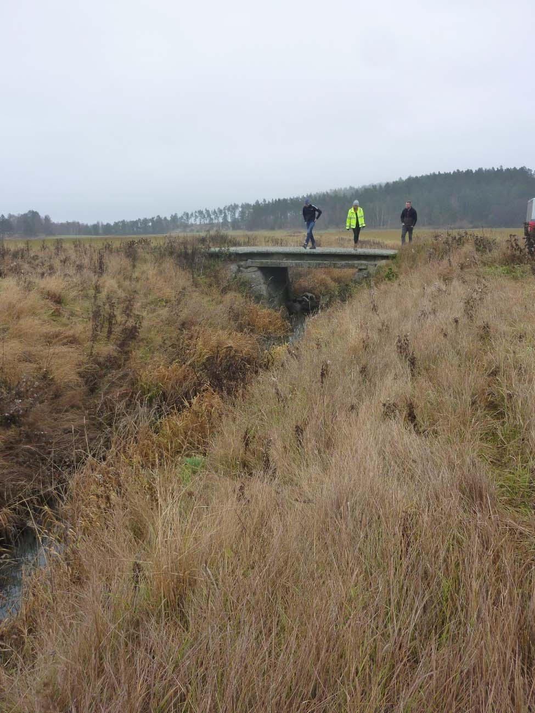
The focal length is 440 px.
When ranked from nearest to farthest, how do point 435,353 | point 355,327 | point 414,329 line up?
point 435,353 < point 414,329 < point 355,327

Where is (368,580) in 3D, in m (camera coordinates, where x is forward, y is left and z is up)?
(1.88, -0.43, -0.95)

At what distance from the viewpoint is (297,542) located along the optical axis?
214 cm

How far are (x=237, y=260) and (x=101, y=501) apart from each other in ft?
47.2

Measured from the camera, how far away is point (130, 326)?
9188 mm

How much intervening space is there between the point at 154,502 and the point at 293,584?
161cm

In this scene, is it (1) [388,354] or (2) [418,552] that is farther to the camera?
(1) [388,354]

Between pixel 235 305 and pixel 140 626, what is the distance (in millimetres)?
11719

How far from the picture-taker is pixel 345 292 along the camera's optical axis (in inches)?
575

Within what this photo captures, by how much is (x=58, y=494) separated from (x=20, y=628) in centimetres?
246

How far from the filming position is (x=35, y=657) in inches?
82.5

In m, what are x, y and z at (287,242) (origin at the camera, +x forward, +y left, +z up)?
(27.50, -1.22, 7.04)

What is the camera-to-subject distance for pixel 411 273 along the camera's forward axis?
12852 mm

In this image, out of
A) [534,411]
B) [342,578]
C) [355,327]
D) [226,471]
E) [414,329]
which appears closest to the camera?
[342,578]

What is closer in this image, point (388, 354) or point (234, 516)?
point (234, 516)

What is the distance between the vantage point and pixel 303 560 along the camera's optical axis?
2012mm

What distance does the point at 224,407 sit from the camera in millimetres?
5797

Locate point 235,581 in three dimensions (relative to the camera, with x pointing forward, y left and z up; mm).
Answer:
(1965, 141, -993)

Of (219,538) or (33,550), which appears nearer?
(219,538)

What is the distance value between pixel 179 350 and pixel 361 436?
5854 millimetres

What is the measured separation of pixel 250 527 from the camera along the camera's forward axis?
2.34 metres

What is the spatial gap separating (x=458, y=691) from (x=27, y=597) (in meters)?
2.59

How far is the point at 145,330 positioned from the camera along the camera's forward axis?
9.62m
